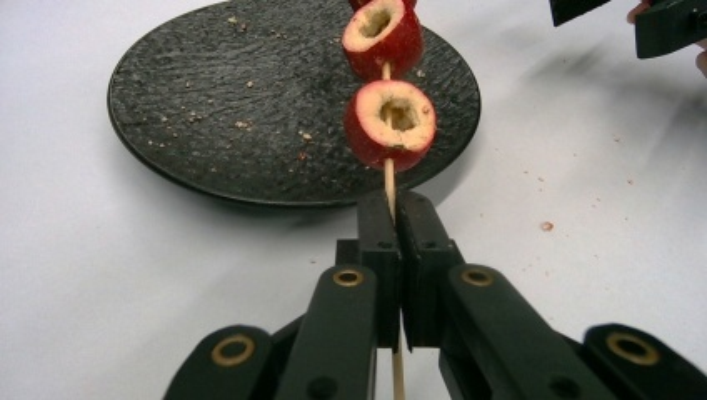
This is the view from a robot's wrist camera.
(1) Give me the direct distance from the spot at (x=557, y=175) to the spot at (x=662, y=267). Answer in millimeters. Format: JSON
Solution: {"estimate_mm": 66}
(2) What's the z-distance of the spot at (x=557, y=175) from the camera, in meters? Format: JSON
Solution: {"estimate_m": 0.206}
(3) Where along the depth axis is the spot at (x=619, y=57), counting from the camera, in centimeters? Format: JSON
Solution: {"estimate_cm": 30.3}
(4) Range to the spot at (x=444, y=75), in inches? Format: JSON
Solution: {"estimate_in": 9.0}
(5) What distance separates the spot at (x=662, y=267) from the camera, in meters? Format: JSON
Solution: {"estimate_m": 0.171}
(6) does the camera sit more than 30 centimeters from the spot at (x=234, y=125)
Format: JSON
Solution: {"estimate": false}
